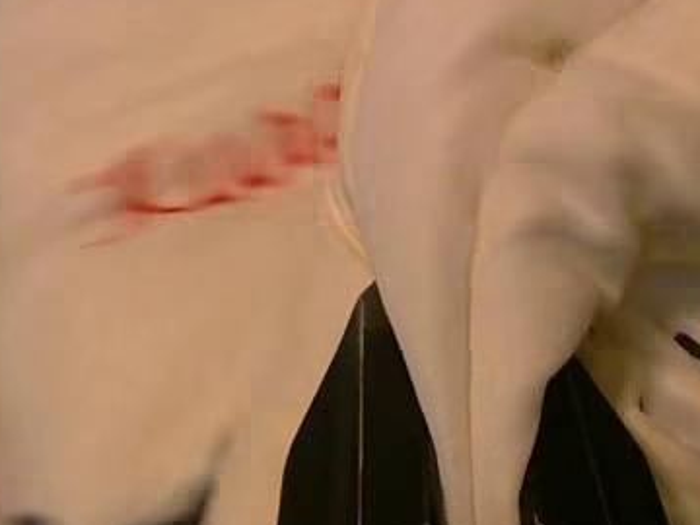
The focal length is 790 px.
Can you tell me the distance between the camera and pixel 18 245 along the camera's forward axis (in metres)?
0.278

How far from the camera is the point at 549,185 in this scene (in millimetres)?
73

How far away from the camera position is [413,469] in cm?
6.9

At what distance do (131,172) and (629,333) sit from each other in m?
0.224

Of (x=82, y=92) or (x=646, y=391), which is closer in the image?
(x=646, y=391)

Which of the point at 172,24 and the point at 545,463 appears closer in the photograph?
the point at 545,463

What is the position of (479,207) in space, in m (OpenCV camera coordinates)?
(0.013, -0.005, 0.076)

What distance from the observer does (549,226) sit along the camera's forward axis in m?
0.072

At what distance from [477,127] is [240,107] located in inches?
8.50

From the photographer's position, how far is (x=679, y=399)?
8.6 centimetres

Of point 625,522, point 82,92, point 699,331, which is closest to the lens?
point 625,522

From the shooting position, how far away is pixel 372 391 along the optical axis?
73mm

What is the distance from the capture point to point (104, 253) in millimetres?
258

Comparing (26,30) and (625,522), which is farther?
(26,30)

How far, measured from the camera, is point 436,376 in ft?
0.237

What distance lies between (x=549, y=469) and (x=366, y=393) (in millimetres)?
17

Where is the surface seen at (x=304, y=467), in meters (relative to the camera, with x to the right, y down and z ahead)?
(-0.004, 0.018, 0.071)

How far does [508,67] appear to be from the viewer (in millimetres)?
90

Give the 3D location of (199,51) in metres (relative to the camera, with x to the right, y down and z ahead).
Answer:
(-0.060, -0.084, 0.312)

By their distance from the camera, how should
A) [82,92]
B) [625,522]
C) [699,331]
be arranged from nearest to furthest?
[625,522]
[699,331]
[82,92]

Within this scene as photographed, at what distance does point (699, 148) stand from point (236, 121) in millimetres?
224

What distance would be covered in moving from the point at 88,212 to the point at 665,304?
0.733 ft
